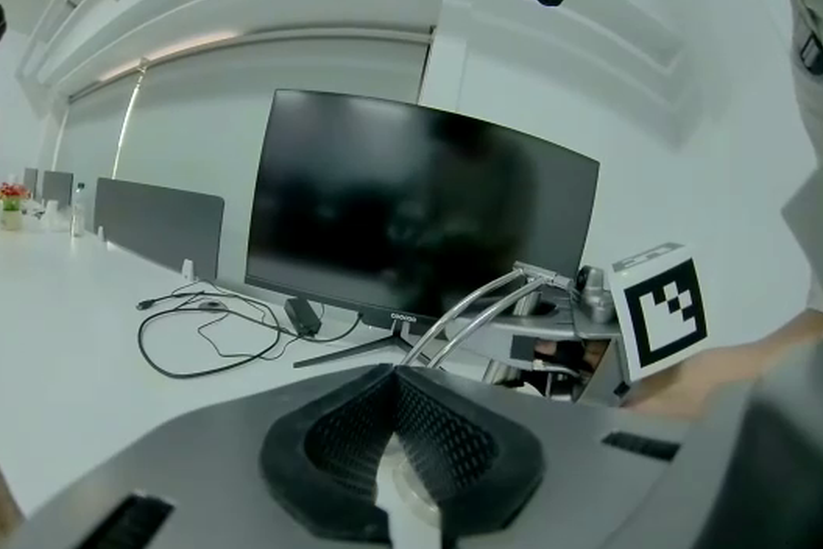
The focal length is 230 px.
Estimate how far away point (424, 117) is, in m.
0.351
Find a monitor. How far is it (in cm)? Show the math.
Location: (416, 211)
Edge pixels: (404, 312), (438, 109)
Size in the image = sqrt((438 - 404)^2 + (312 - 109)^2) = 206 px
Real size: about 34.9 cm
Distance = focal length * real size / size in the image = 230 * 34.9 / 206 = 39.0 cm
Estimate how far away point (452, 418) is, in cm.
6.8
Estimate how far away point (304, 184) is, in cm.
37.4
